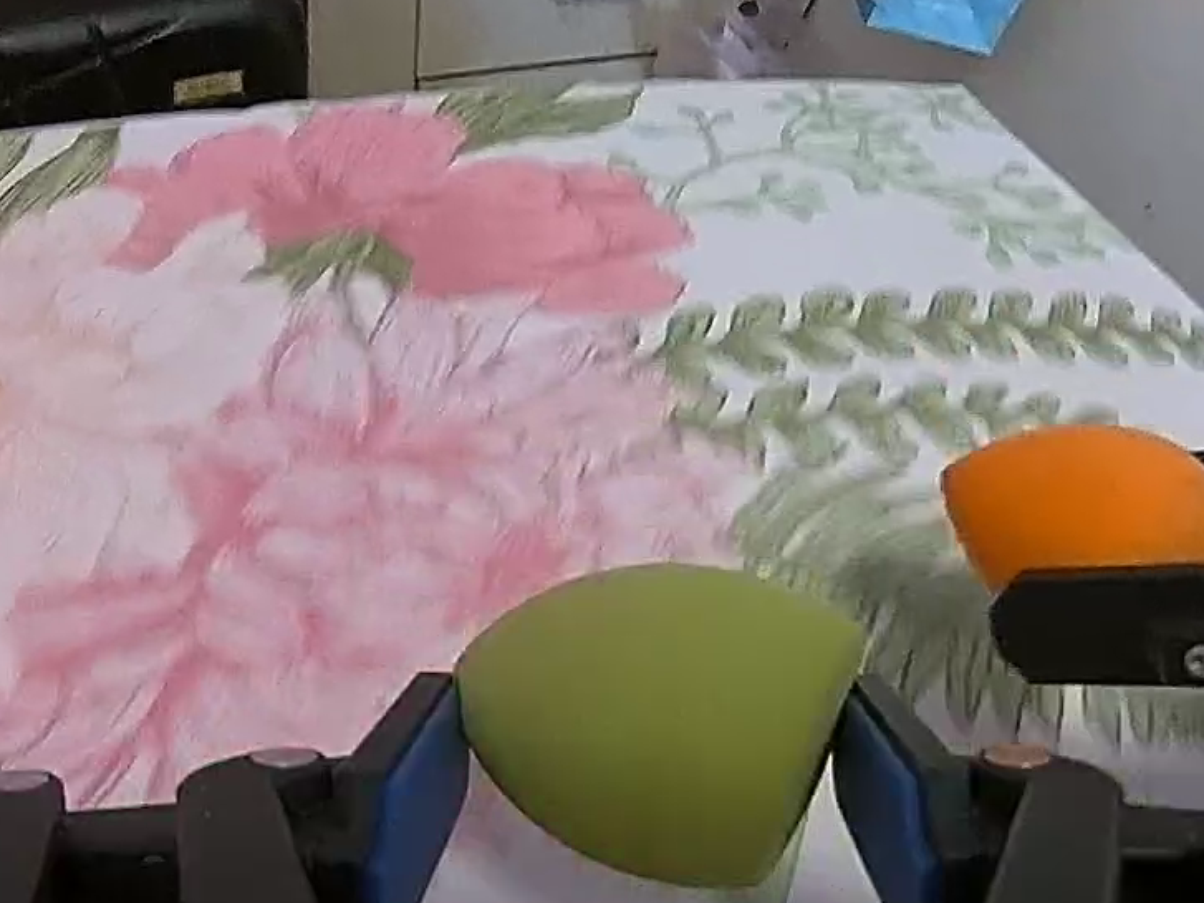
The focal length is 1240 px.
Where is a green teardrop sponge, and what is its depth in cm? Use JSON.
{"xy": [656, 709], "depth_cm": 13.5}
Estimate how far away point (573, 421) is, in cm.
29.1
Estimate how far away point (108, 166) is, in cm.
34.4
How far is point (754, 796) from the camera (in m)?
0.132
